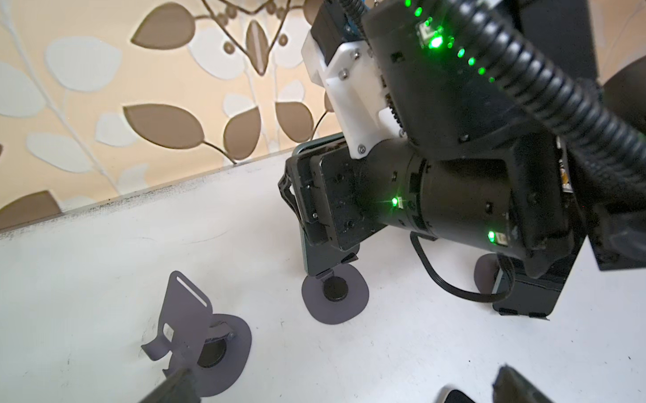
The empty grey phone stand seen at (186,318) is how far from the camera?
(A) 46.8 cm
(B) 26.9 cm
B
depth from camera for the spot at pixel (68,130)
(A) 84.3 cm
(B) 46.2 cm
(C) 153.5 cm
(D) 279.8 cm
B
Distance of the spot at pixel (219,364) from the lens?
(A) 32.2 cm
(B) 19.1 cm
A
the depth at the spot at pixel (538,397)?
(A) 7.1 cm
(B) 3.6 cm
A
